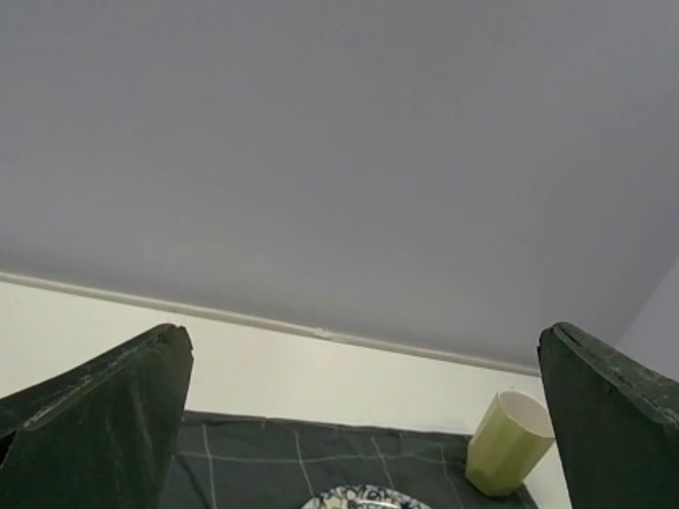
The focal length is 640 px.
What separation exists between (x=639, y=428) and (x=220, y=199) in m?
0.731

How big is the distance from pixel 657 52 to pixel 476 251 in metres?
0.365

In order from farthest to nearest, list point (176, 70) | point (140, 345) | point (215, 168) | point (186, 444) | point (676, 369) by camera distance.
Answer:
point (676, 369) → point (215, 168) → point (176, 70) → point (186, 444) → point (140, 345)

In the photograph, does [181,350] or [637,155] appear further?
[637,155]

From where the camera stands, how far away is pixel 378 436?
74.2cm

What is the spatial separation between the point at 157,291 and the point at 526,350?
60.7 centimetres

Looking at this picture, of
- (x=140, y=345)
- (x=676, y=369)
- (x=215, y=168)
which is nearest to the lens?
(x=140, y=345)

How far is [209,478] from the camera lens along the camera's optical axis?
599 mm

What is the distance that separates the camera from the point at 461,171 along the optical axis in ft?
2.794

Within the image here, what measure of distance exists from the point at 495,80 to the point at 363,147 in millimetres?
187

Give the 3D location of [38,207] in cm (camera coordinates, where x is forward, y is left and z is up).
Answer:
(74.4, 33.8, 5.3)

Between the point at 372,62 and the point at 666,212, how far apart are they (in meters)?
0.560

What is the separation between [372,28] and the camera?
0.727 meters

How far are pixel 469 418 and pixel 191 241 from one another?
0.441 meters

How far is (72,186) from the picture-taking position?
2.434ft

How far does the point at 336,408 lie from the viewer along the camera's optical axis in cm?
77.3

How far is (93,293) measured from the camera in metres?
0.789

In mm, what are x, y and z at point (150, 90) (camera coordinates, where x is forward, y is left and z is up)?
(707, 203, 177)

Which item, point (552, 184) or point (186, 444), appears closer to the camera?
point (186, 444)

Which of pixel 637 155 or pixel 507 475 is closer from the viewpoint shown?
pixel 507 475

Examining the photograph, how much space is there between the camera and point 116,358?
0.121 metres

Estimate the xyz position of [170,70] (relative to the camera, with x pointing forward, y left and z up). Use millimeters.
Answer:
(702, 181, 197)

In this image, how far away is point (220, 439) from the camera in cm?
64.8
